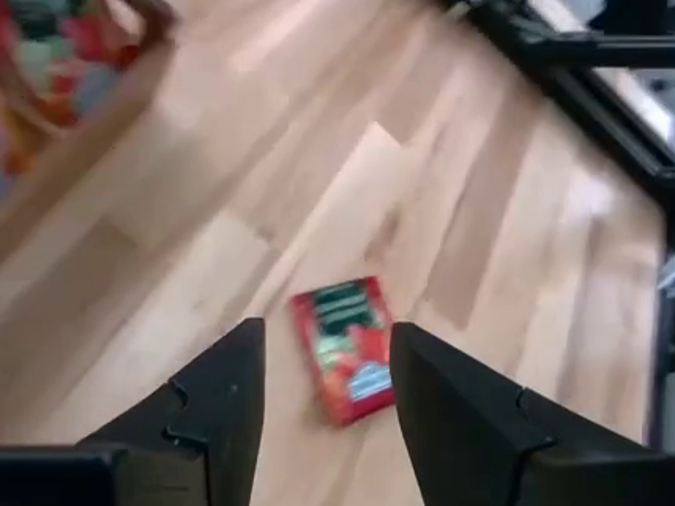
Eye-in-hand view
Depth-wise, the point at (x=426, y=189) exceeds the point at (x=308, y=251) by 7.7 cm.
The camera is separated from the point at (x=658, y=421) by 42.7 cm.
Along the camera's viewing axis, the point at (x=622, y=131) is 55.5 cm out.
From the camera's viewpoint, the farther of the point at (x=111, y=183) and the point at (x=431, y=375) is the point at (x=111, y=183).
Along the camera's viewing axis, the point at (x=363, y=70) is 39.7 cm out.
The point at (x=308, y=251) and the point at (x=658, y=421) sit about 32.7 cm from each other.
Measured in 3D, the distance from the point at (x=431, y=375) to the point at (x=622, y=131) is 56.5 cm.
